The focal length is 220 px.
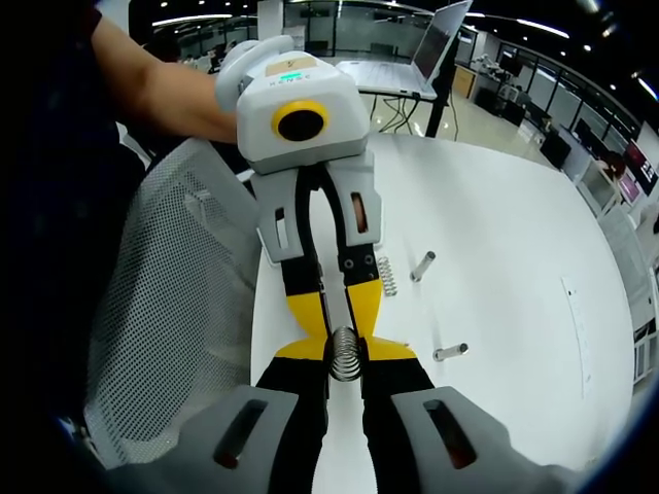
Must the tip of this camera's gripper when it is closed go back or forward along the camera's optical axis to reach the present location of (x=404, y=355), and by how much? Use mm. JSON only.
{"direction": "back", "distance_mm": 43}

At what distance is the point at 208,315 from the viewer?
225mm

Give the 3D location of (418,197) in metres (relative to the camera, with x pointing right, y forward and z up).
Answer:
(0.148, 0.371, 0.087)

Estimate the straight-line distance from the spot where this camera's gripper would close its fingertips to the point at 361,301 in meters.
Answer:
0.031

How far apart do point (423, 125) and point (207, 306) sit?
2.524 meters

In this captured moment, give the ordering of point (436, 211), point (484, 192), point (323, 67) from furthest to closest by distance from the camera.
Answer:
point (484, 192)
point (436, 211)
point (323, 67)

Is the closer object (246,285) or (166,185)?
(166,185)

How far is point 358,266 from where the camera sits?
0.425ft

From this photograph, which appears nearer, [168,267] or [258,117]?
[258,117]

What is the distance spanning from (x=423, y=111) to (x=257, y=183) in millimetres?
2991

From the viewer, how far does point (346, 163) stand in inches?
5.17

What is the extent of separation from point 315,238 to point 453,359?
0.251 metres

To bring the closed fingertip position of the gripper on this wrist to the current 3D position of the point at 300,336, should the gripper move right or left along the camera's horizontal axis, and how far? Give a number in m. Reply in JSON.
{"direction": "left", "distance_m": 0.047}

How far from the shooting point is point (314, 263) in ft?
0.428

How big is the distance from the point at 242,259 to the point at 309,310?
8.53 inches

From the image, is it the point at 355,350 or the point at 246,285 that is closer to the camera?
the point at 355,350

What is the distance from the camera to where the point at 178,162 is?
19.0 centimetres

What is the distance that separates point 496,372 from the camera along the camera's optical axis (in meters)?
0.195

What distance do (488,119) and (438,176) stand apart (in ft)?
12.990

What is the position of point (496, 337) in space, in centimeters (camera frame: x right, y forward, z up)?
(22.2, 22.4, -12.8)

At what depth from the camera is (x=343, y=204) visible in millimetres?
132

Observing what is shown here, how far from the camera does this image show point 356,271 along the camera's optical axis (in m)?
0.129

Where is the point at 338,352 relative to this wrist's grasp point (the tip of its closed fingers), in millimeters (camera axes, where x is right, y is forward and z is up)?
(-3, -13, 2)

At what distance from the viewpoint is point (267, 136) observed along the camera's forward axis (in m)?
0.093

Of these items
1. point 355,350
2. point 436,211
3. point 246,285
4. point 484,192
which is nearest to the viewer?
point 355,350

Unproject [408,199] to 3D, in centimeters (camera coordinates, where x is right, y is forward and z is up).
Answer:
(12.6, 36.7, 8.1)

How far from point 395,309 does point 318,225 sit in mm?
164
